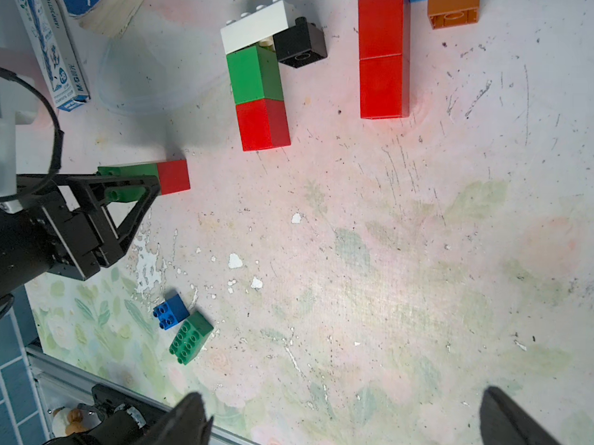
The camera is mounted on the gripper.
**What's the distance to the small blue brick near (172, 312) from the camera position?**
40.5 centimetres, roughly.

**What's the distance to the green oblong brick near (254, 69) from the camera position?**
27.0 centimetres, roughly.

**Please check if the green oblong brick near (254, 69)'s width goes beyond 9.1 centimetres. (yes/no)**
No

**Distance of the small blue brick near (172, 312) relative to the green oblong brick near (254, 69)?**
approx 30.0 centimetres

